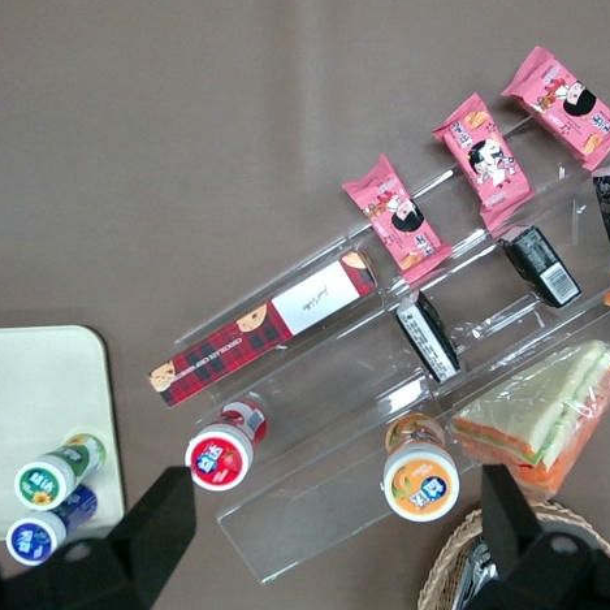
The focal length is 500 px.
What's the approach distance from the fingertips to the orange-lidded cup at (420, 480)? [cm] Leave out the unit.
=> 19
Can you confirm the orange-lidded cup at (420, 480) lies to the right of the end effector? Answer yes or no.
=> Yes.
